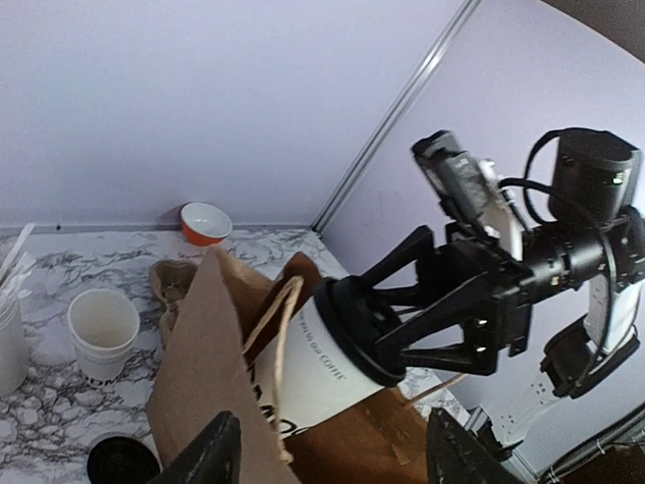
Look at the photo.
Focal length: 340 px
<question>As seen in the photo, which lies farther from the camera: the empty white paper cup near (105, 329) or the loose black lid near (121, 460)?</question>
<answer>the empty white paper cup</answer>
<question>Give me the range from the camera to pixel (430, 61).</question>
<answer>834 millimeters</answer>
<question>Distance of pixel (516, 284) from the lens?</question>
<answer>173 millimeters</answer>
